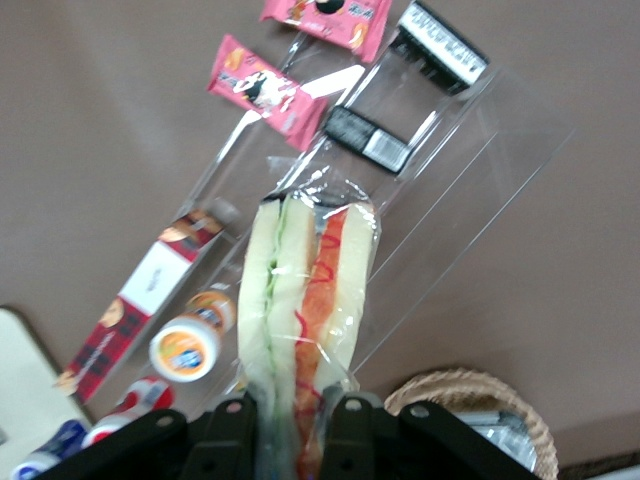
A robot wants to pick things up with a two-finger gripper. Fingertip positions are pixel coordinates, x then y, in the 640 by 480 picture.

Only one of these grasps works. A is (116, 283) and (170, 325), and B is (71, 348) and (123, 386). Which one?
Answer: A

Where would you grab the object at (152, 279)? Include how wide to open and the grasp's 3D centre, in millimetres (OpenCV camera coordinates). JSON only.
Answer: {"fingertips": [[115, 293], [162, 327]], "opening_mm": 64, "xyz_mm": [-206, 78, 426]}

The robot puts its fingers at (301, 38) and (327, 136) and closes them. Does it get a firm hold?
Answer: No

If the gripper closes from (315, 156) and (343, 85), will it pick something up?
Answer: Yes

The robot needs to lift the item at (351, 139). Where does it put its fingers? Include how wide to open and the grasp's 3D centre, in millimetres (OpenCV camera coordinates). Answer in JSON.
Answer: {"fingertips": [[350, 167], [382, 113]], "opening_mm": 52, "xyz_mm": [36, -87, 335]}

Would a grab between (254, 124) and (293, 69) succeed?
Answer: Yes

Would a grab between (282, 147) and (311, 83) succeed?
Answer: Yes

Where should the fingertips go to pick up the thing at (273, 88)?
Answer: [[253, 123], [286, 64]]

